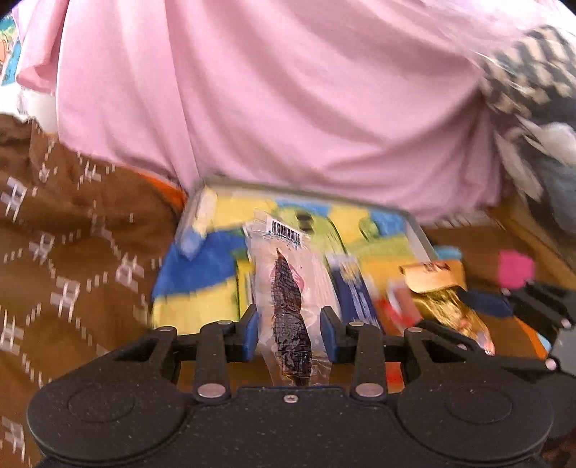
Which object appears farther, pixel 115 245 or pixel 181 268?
pixel 181 268

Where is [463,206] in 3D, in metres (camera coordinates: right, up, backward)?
(0.356, 0.087, -0.470)

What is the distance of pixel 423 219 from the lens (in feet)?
1.510

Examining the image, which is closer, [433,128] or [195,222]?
[195,222]

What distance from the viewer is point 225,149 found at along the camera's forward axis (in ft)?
1.191

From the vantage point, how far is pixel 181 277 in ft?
0.904

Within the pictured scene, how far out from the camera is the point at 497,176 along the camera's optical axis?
44.5cm

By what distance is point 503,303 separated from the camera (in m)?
0.152

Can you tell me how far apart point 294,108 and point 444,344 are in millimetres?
365

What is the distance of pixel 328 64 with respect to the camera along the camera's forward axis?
0.335 metres

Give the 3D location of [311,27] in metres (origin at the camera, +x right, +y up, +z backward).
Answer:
(0.031, 0.332, -0.302)

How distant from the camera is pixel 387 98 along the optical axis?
37.3cm

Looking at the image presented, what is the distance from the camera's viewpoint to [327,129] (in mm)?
375

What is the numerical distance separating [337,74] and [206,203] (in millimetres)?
279

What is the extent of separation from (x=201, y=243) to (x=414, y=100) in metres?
0.416

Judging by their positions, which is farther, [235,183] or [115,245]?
[235,183]

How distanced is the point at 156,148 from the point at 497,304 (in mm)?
424
